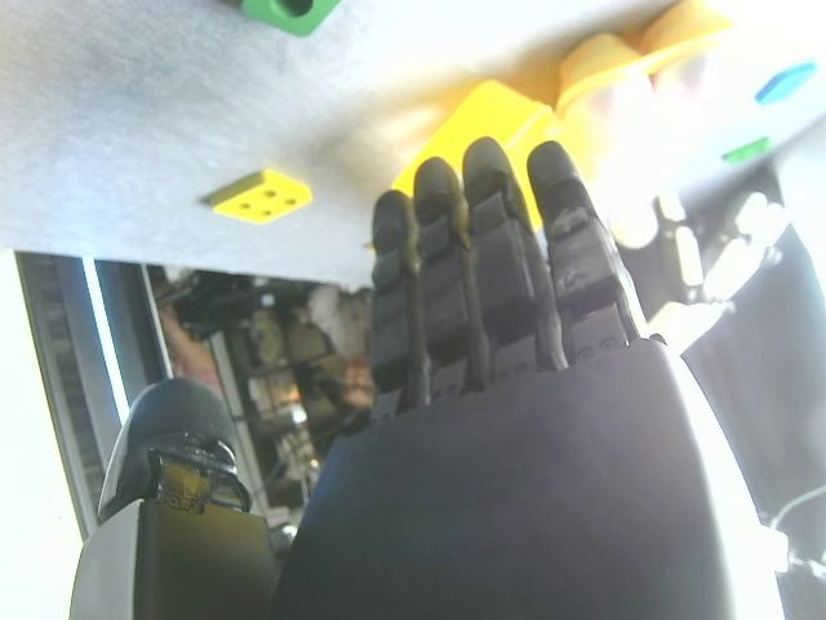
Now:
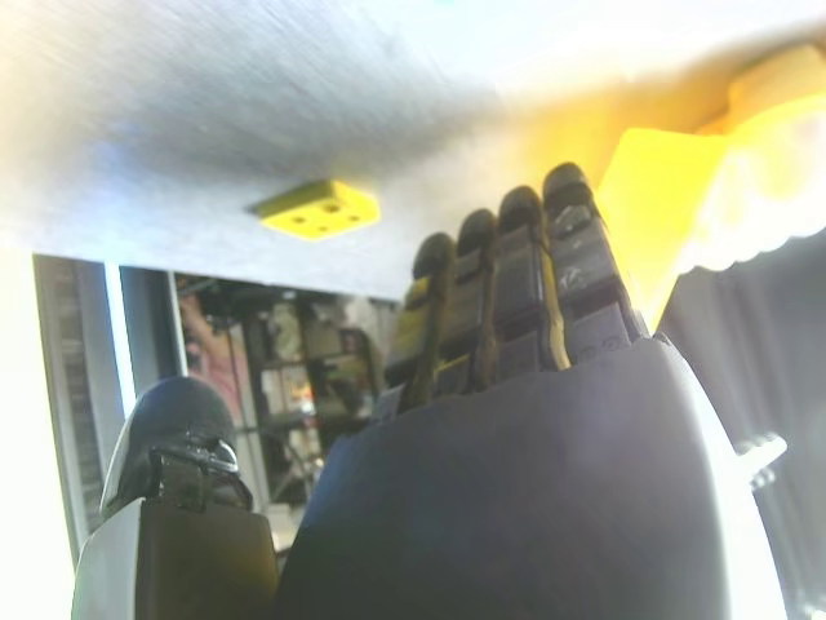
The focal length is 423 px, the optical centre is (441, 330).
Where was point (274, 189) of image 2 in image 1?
[219, 181]
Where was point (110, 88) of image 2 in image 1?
[87, 113]
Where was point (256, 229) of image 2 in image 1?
[211, 217]
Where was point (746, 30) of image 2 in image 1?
[548, 27]
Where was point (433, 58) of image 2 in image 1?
[315, 71]
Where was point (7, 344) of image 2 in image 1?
[4, 347]
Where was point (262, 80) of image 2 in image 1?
[194, 98]
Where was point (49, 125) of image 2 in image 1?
[44, 143]
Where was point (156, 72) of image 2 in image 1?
[118, 99]
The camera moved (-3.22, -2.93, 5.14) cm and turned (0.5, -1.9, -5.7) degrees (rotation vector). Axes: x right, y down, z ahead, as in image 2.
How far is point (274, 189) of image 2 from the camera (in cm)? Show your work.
Match in image 1: (219, 181)
Lens distortion: small
Without the rotation = (219, 181) rotated by (-0.5, 1.9, 5.7) degrees = (253, 167)
Disparity in y = 167 - 189 = -22 px
Pixels from centre = 167 - 330 = -163 px
Depth = (focal length * move down - pixels from centre * move ahead) / disparity = (423 * (-2.93) - (-163) * 5.14) / (-22) = (-1239.39 - (-837.82)) / (-22) = -401.57 / (-22) = 18.3 cm
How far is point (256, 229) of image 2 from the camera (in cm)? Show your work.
Match in image 1: (211, 217)
Lens distortion: small
Without the rotation = (211, 217) rotated by (-0.5, 1.9, 5.7) degrees = (241, 202)
Disparity in y = 202 - 229 = -27 px
Pixels from centre = 202 - 330 = -128 px
Depth = (focal length * move down - pixels from centre * move ahead) / disparity = (423 * (-2.93) - (-128) * 5.14) / (-27) = (-1239.39 - (-657.92)) / (-27) = -581.47 / (-27) = 21.5 cm
